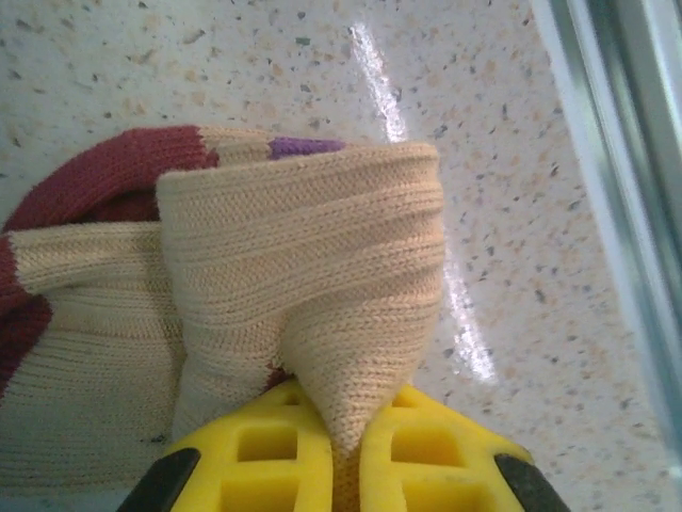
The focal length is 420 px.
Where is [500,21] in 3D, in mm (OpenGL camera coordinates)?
(52, 76, -134)

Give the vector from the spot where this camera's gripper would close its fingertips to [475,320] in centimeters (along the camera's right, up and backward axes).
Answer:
(4.2, 1.3, -4.1)

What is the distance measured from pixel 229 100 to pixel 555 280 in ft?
0.390

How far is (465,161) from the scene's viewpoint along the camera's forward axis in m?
0.132

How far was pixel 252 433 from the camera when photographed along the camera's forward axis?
0.070 metres

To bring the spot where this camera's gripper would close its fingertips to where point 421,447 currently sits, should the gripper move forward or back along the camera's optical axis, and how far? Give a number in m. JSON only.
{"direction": "back", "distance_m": 0.022}

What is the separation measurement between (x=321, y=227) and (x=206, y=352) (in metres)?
0.034

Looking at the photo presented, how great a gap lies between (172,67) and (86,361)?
0.255 feet

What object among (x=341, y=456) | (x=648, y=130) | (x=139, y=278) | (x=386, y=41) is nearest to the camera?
(x=341, y=456)

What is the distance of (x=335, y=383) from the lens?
0.233 feet

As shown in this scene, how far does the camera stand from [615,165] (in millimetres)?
145

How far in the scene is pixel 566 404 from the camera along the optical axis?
0.143 metres

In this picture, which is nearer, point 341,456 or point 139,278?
point 341,456

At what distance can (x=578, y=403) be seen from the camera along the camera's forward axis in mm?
144

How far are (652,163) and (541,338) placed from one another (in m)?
0.077

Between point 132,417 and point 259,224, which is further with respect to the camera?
point 132,417

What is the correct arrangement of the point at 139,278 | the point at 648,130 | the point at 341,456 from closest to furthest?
the point at 341,456, the point at 139,278, the point at 648,130

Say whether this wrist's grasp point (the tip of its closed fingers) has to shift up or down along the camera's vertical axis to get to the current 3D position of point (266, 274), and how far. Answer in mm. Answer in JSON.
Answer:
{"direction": "up", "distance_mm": 31}

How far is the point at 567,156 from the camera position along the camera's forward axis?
0.141m

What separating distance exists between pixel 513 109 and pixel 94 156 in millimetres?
122

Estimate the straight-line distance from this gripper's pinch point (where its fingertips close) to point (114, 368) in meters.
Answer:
0.054

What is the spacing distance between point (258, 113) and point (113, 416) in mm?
86

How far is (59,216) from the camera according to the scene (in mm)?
90

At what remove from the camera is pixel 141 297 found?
0.093m

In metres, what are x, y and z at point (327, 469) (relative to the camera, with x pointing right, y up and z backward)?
(-0.002, -0.030, -0.059)

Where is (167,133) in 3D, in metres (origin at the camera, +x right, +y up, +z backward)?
(-0.039, 0.027, -0.092)

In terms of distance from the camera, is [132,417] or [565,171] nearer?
[132,417]
